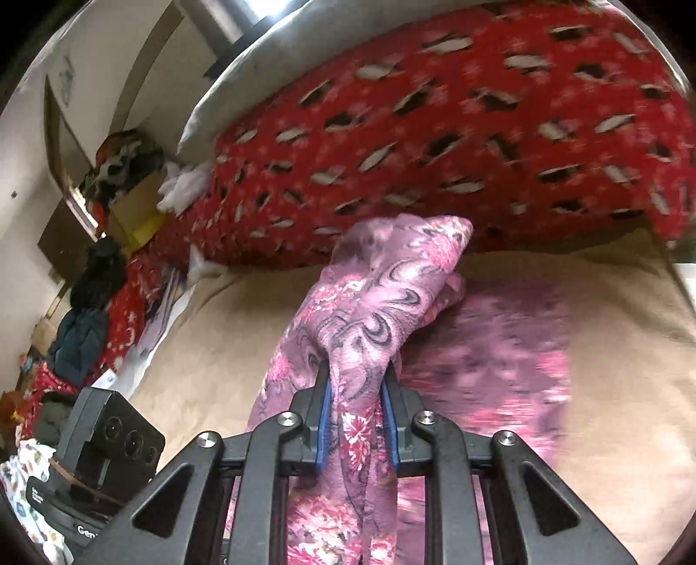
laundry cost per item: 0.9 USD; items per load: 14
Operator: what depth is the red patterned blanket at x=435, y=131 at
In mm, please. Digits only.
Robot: 231
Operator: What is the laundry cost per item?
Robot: 0.9 USD
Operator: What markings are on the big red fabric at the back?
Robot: It has scattered dark and whitish patches on a red background.
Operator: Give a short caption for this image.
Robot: Gripper lifting a floral cloth
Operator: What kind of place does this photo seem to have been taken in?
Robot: It looks like a cluttered bedroom, with the camera facing a bed.
